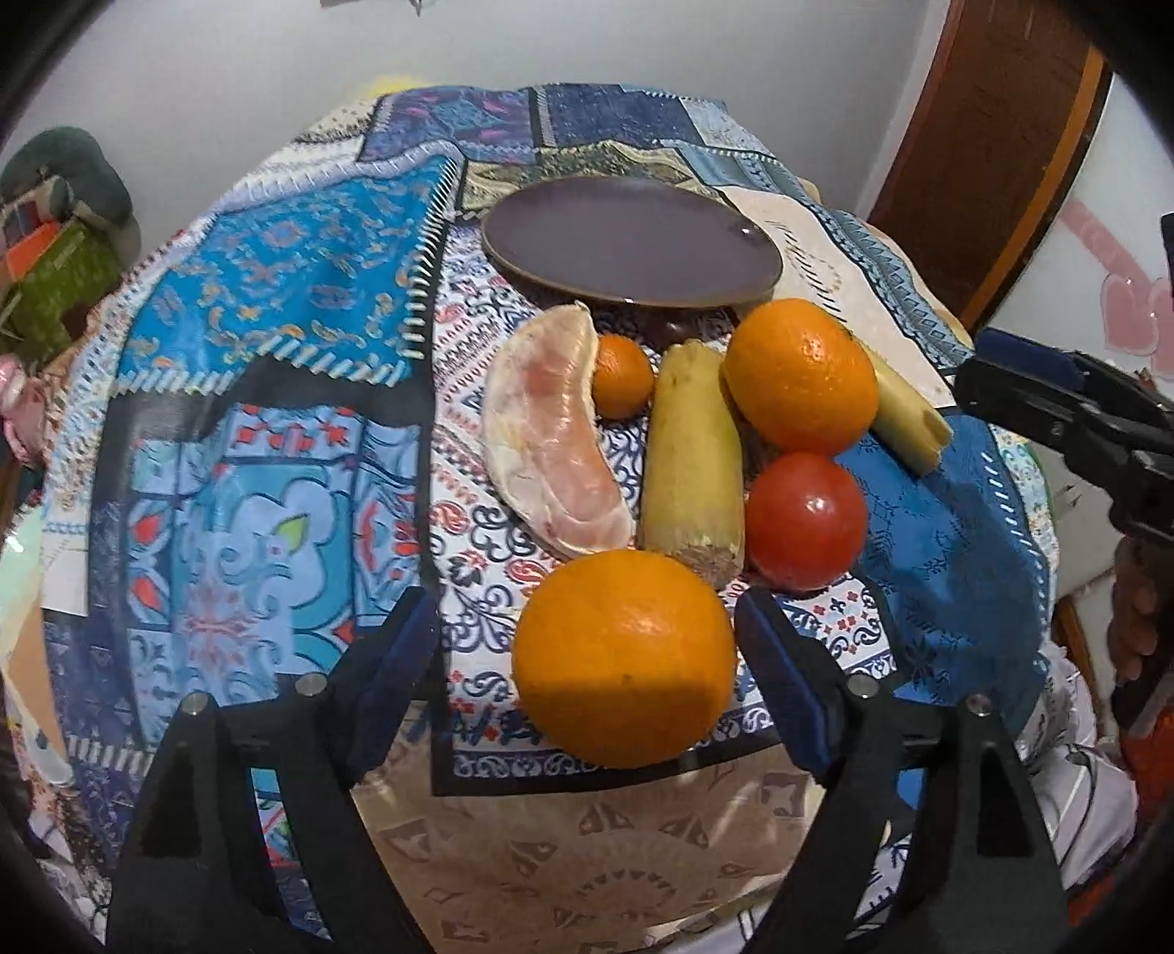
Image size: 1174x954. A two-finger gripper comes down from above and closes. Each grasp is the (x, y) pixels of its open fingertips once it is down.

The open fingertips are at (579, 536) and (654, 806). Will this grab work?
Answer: Yes

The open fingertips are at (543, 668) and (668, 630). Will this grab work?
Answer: No

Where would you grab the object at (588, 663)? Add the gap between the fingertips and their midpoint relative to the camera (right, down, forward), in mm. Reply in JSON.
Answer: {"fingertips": [[519, 570], [711, 761]], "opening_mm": 84, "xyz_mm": [7, 58, 124]}

